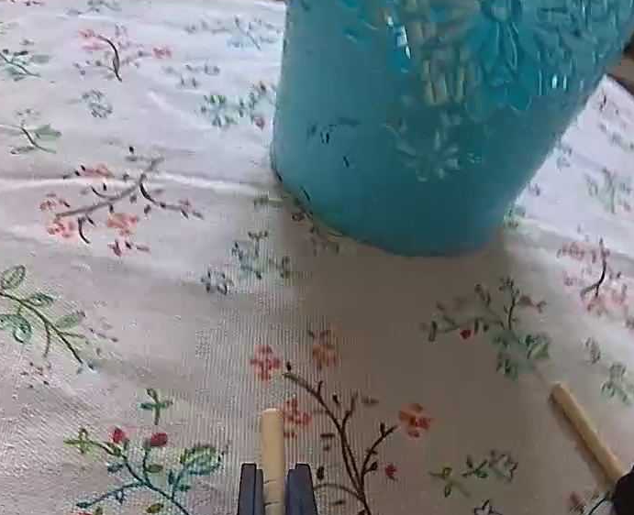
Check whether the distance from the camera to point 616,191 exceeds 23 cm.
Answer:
yes
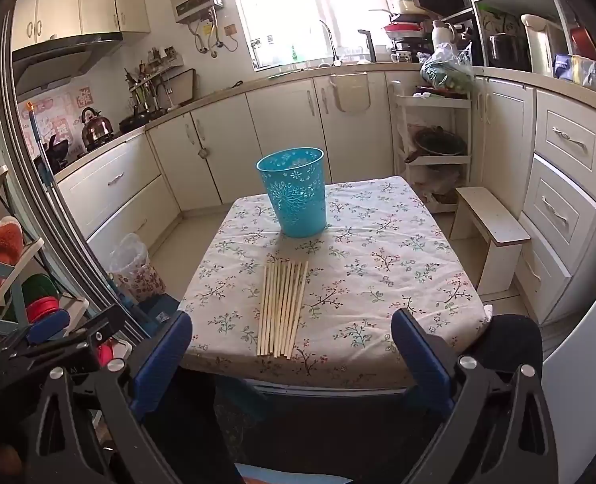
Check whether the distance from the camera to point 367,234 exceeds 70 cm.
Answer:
no
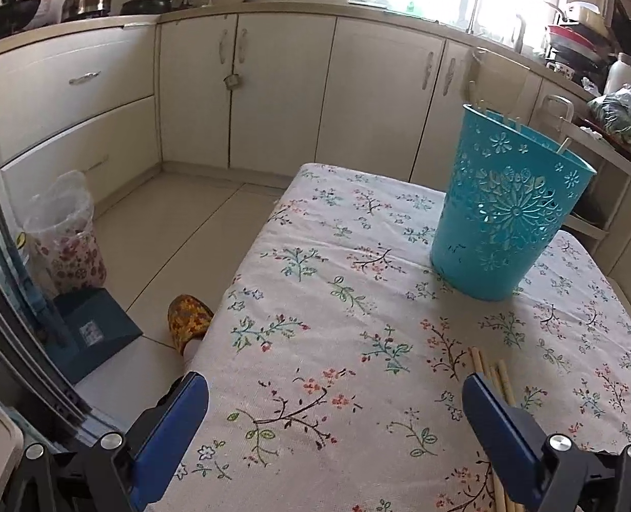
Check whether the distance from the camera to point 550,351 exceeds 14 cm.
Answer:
yes
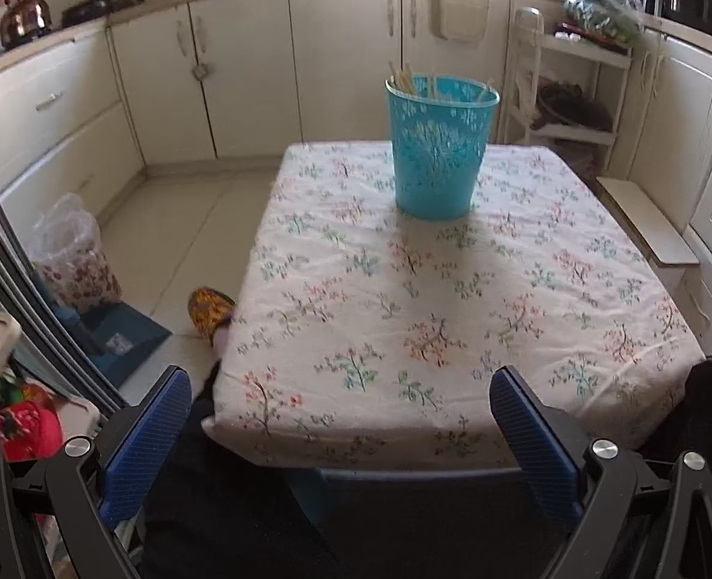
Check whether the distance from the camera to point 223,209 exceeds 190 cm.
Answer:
no
